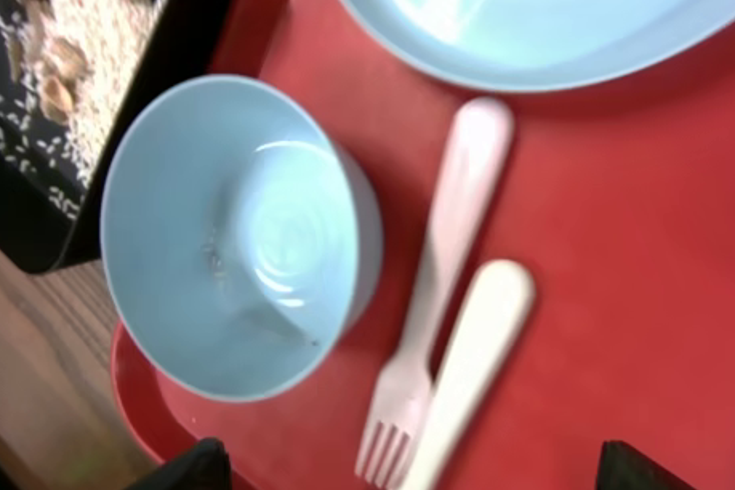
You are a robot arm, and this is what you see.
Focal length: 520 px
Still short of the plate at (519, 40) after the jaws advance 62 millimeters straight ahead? yes
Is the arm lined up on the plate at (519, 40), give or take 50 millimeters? no
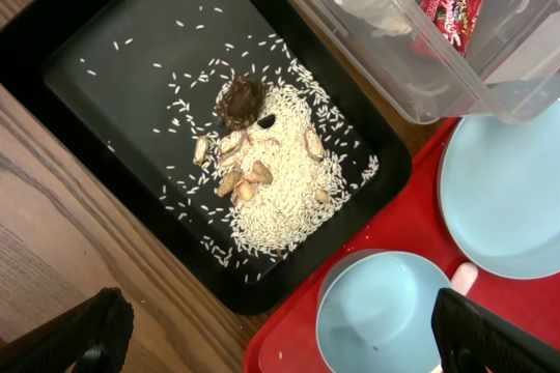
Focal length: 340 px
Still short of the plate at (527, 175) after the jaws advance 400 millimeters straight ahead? no
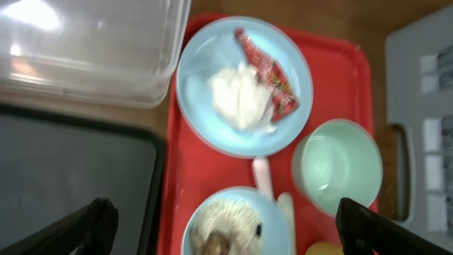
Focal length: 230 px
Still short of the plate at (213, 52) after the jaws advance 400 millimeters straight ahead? no
